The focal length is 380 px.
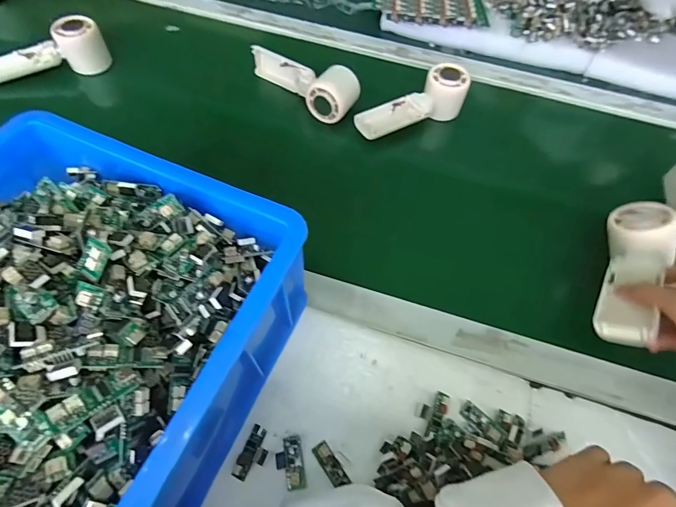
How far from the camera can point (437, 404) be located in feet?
1.06

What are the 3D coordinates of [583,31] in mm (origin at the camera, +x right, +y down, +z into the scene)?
(373, -338, 578)

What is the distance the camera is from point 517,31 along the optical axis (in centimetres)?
58.0

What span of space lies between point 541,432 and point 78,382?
340mm

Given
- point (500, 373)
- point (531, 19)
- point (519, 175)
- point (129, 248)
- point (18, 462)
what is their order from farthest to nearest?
point (519, 175) > point (531, 19) > point (500, 373) > point (129, 248) > point (18, 462)

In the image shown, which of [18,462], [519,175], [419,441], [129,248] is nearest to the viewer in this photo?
[18,462]

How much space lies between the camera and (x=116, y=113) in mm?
585

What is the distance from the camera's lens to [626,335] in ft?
1.05

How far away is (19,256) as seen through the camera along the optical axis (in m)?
0.22

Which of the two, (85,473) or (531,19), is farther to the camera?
(531,19)

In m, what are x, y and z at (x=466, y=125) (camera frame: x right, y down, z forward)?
(0.271, -0.269, 0.799)

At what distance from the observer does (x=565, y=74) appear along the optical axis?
60.4 cm

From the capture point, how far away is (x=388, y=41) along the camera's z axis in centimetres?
61.4

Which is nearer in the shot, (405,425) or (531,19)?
(405,425)

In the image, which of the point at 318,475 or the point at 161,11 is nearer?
the point at 318,475

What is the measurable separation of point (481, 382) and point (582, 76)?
1.730ft

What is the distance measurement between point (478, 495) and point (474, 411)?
0.13m

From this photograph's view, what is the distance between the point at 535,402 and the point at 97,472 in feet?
1.10

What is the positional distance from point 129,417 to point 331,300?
0.22 metres

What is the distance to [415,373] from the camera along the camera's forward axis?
343 mm

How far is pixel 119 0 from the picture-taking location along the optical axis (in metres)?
0.61

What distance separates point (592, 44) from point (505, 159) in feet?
0.85

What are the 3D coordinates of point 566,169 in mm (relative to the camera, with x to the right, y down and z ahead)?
(450, -166, 747)
